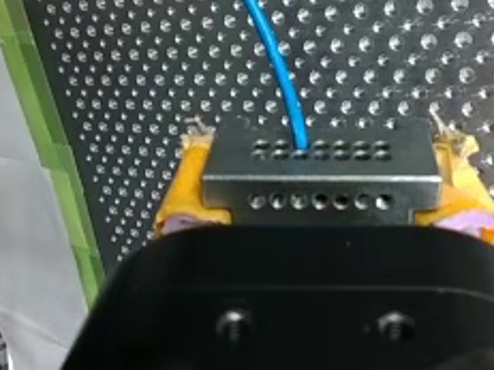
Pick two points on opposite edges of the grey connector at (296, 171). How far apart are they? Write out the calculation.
Physical size ~ 4.2 cm
Opposite edges: (204, 171), (437, 171)
Size in the image = 437 - 204 = 233 px
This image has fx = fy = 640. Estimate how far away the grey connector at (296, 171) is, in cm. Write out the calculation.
Distance from the camera = focal length * physical size / size in the image = 640 * 4.2 / 233 = 11.5 cm
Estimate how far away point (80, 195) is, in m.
0.597
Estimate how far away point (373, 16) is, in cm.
37.4
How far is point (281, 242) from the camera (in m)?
0.086
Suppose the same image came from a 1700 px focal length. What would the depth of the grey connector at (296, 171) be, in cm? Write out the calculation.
Distance from the camera = focal length * physical size / size in the image = 1700 * 4.2 / 233 = 30.6 cm
